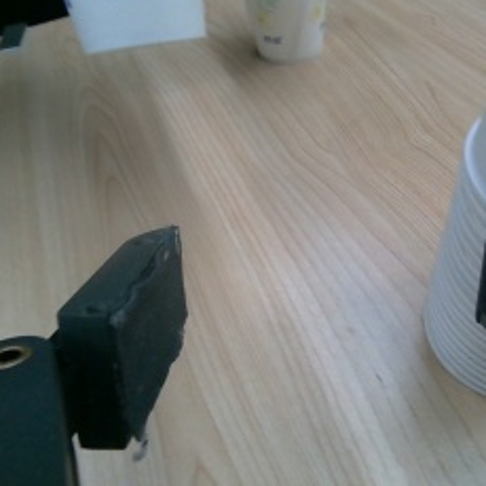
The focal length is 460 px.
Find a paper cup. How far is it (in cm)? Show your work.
Position in the image: (284, 1)
Opposite edges: (250, 21), (324, 21)
Apparent span = 324 - 250 = 74 px
Actual span ≈ 5.5 cm
Distance = focal length · actual span / apparent span = 460 · 5.5 / 74 = 34.2 cm
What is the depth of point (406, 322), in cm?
20.9
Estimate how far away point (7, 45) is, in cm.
42.0
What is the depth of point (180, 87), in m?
0.348
